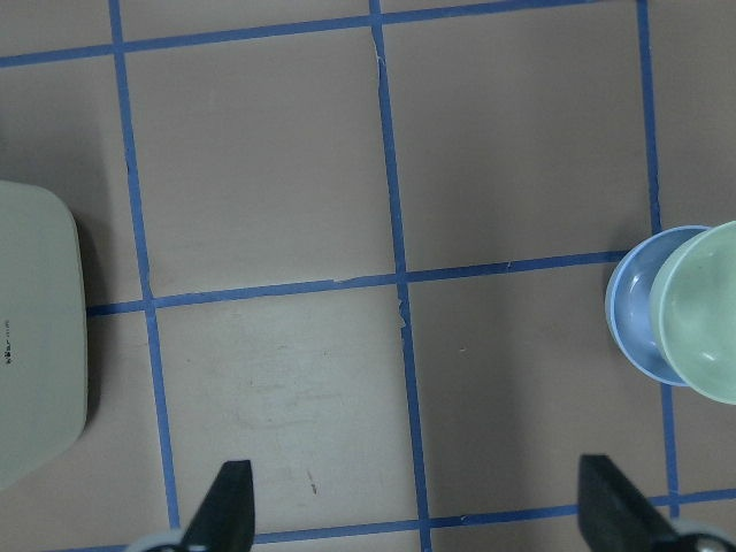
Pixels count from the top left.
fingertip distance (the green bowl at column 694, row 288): 16.0 in
